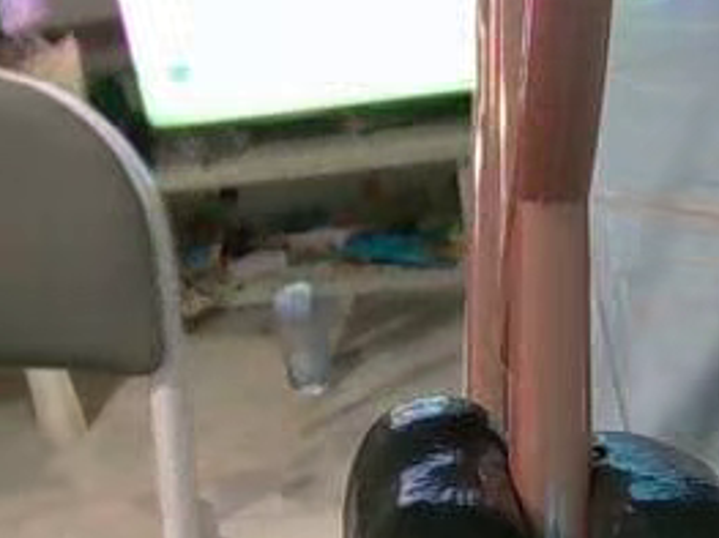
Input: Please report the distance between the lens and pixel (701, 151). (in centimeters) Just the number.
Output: 38.2
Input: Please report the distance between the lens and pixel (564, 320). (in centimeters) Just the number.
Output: 8.5
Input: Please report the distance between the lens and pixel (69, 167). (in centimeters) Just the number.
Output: 67.8
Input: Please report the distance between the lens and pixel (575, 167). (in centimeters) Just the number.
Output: 8.6
